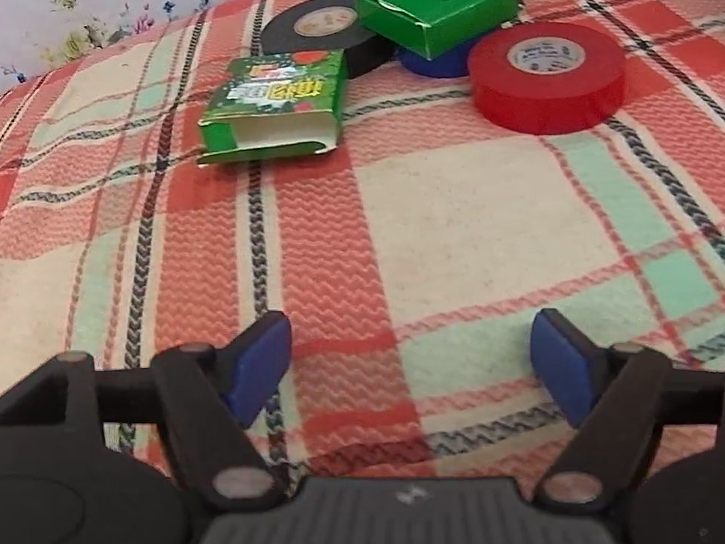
### Tell which is farther away: the blue roll at (x=438, y=60) or the plaid tablecloth at (x=460, y=189).
blue roll

### Quick check: width of the red tape roll at (x=548, y=78), in inches? Number only.
2.5

### Work out how far the red tape roll at (x=548, y=78) is from the camera's viewpoint. (in inches) Number only.
8.7

### depth of the black tape roll at (x=323, y=32)
(in inches) Number only.
11.1

### I need the actual distance from the open printed green box at (x=274, y=105) to the plain green box at (x=439, y=6), not the on-screen one. (in inches) Number only.
3.4

### Please determine how far apart the plaid tablecloth at (x=460, y=189) and the blue roll at (x=438, y=60) are. (in inches) Number only.
3.4

